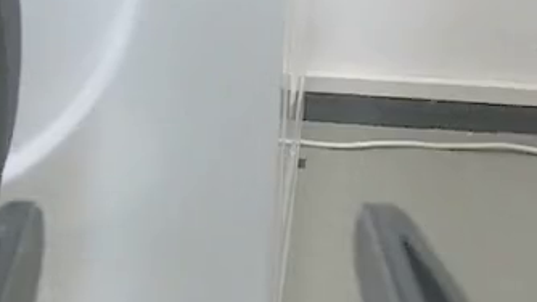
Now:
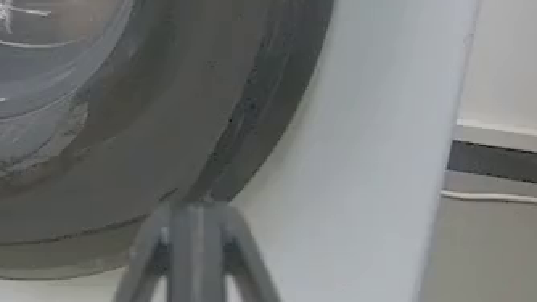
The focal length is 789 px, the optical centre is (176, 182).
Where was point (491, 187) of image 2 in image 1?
[368, 135]
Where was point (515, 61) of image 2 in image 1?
[379, 11]
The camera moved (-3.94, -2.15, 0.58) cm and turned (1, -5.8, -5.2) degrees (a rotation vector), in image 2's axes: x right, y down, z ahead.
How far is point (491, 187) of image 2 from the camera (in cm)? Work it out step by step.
Same point in image 1: (368, 135)
Lens distortion: small
Corrected for the turn = (368, 135) rotated by (-1, 5.8, 5.2) degrees = (458, 169)
Parallax in x = 458 − 491 = -33 px
Pixels from centre = 458 − 176 = 282 px
Depth = (focal length × move right − pixels from centre × move ahead) ÷ parallax = (789 × (-3.94) − 282 × 0.58) ÷ (-33) = (-3108.66 − 163.56) ÷ (-33) = -3272.22 ÷ (-33) = 99.2 cm
